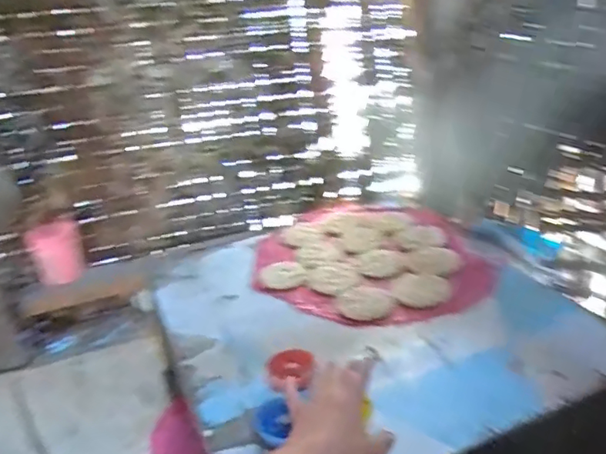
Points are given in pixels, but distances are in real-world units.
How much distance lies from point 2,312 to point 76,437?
31.6 cm

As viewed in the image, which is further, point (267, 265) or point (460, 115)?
point (460, 115)

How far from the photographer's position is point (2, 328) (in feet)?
3.536

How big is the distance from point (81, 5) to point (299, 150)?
55.6cm

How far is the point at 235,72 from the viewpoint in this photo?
1.313 metres

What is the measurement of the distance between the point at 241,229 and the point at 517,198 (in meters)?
0.624

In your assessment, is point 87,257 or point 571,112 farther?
point 87,257

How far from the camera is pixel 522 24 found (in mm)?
1047

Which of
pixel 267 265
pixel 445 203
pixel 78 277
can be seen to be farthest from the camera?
pixel 445 203

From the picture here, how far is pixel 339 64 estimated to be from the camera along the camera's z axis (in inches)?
48.41

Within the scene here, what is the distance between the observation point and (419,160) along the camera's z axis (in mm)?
1322

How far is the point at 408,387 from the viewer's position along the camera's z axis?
64.0 centimetres

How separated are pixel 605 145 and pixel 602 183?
0.064 meters

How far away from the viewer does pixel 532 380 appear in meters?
0.622

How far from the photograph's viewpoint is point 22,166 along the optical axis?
1.087 metres

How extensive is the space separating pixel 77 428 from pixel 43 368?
0.172m

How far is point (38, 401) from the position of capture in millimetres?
1077

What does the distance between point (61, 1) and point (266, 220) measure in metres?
0.627

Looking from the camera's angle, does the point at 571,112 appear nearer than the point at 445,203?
Yes

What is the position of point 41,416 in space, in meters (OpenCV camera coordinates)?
(-0.538, 0.391, 1.093)

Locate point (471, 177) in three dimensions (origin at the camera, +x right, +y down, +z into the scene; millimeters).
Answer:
(391, -116, 1267)

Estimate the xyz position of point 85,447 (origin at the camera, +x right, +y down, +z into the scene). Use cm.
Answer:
(-47.5, 48.2, 116.3)

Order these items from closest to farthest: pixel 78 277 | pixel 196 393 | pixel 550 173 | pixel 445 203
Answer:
pixel 196 393 → pixel 550 173 → pixel 78 277 → pixel 445 203
